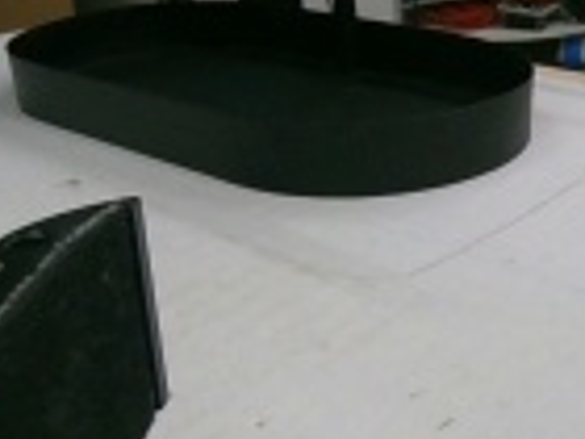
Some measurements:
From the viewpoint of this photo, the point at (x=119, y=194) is 38 cm away.
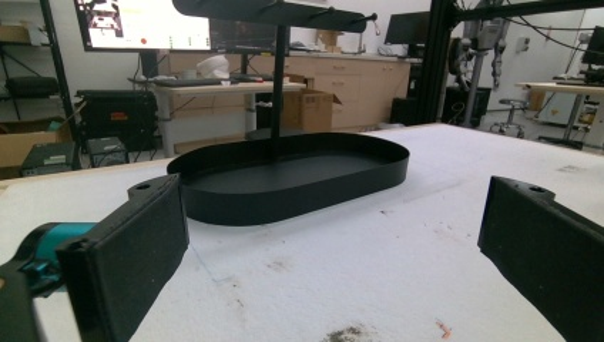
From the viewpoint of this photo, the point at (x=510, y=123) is 332 cm away.
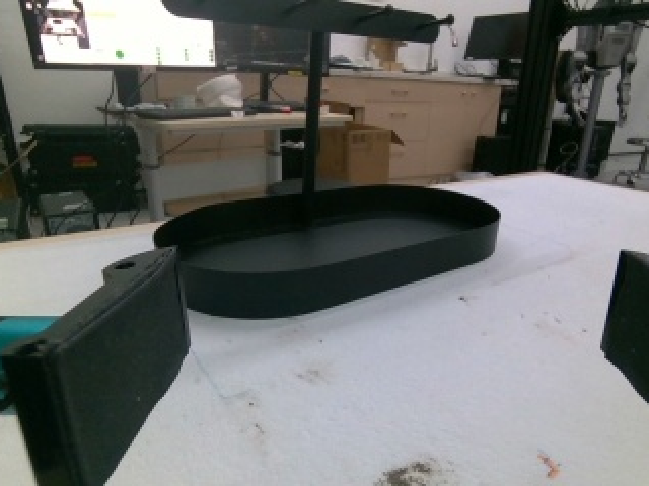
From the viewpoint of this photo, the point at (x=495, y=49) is 286 cm away.
